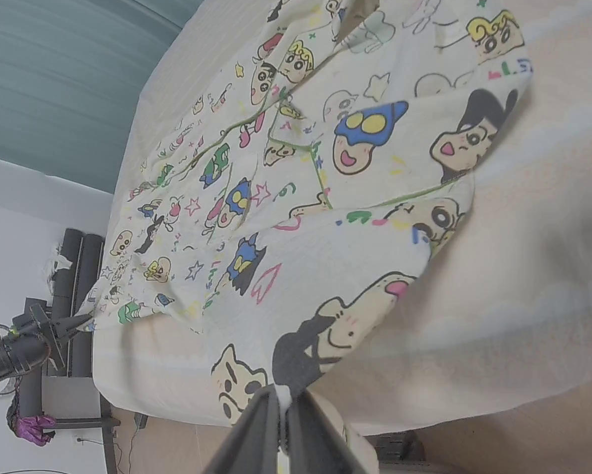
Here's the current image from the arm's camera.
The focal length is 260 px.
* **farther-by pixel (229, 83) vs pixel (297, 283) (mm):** 201
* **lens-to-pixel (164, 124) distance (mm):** 551
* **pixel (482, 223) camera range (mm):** 116
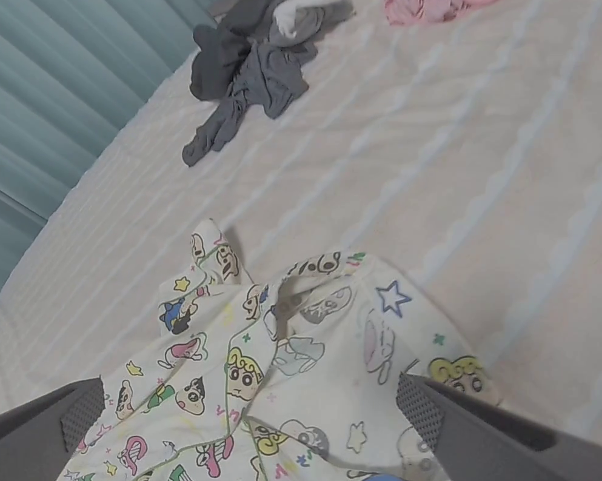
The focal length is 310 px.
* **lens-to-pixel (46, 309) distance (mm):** 598
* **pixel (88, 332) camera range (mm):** 450
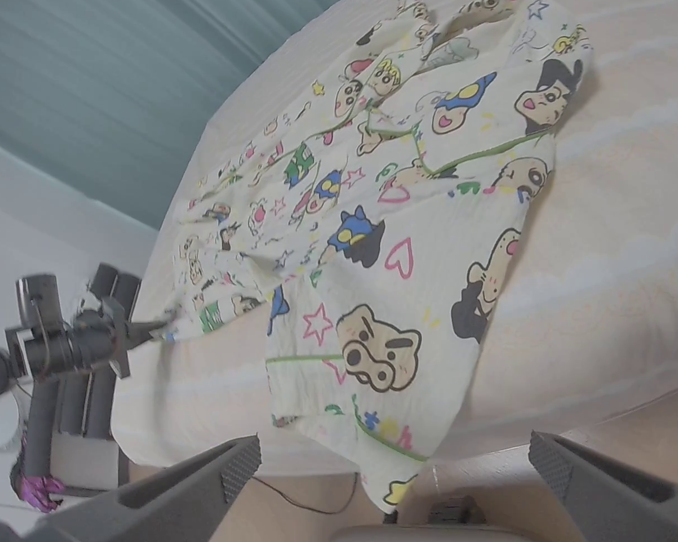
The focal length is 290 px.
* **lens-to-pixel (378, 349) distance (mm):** 151
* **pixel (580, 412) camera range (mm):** 94
